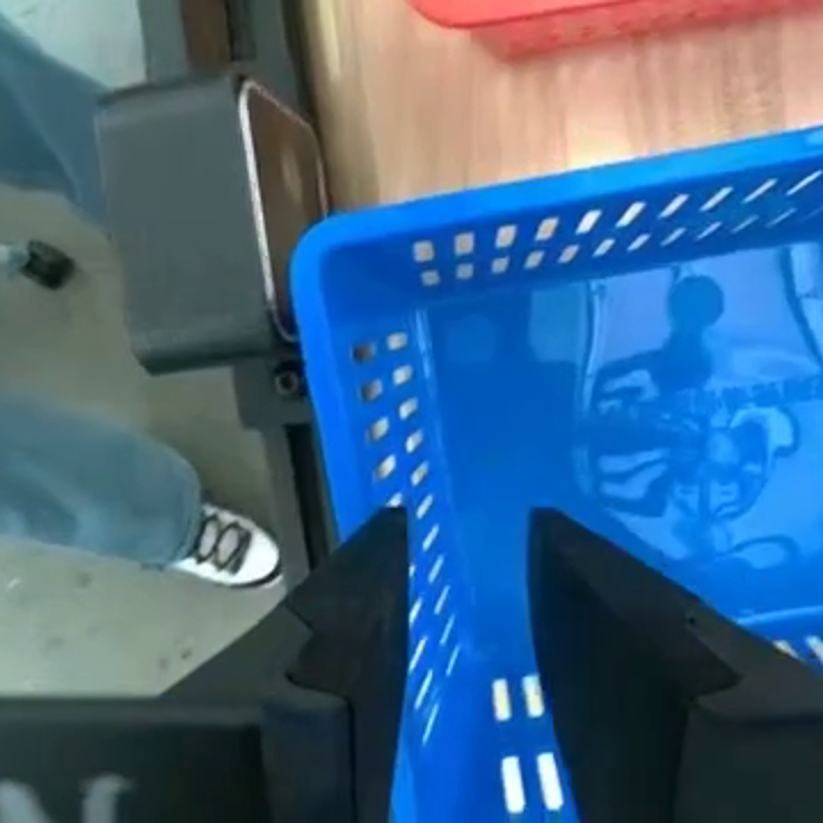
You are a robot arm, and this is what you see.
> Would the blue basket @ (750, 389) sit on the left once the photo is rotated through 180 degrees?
yes
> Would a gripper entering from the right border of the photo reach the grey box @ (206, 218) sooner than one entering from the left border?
no
